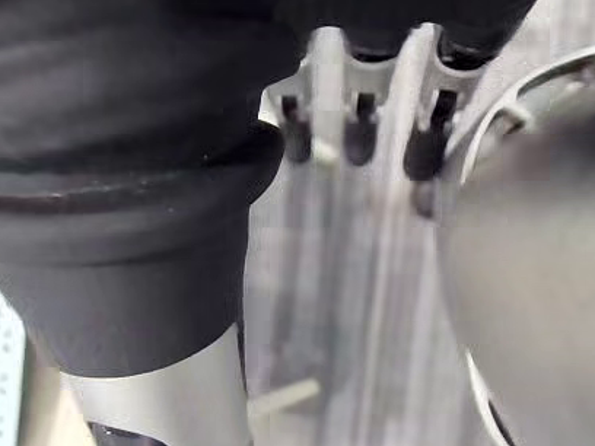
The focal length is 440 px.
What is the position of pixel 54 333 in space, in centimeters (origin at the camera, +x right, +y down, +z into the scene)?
(-3.6, 1.7, 7.1)

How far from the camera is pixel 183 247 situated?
6.3 cm

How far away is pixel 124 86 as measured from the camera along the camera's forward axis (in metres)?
0.049

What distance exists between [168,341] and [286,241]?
0.645 meters

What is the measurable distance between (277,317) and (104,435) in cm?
64.7

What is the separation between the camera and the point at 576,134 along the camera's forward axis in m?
0.078

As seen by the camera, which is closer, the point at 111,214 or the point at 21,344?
the point at 111,214

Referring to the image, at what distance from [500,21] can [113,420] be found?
0.104 m

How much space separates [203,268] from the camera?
0.069m

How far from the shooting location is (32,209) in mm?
58

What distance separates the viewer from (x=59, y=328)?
70 millimetres

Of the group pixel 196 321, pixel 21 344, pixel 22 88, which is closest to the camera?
pixel 22 88

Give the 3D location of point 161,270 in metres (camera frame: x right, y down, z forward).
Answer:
(-0.019, 0.007, 0.064)

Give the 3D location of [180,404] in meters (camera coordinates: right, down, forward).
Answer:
(-0.019, 0.030, 0.075)

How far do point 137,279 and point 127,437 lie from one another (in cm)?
3.2

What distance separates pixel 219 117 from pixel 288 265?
65.9 centimetres

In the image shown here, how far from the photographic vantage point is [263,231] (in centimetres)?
73.4

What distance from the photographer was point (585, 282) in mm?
63

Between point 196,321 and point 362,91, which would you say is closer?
point 196,321

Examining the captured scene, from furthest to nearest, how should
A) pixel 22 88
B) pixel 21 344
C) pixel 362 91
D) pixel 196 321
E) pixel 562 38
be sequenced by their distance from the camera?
pixel 562 38 > pixel 21 344 > pixel 362 91 > pixel 196 321 > pixel 22 88

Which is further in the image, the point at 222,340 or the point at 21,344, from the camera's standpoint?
the point at 21,344

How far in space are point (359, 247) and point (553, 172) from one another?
0.580m

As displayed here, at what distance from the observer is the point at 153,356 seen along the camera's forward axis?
2.73 inches
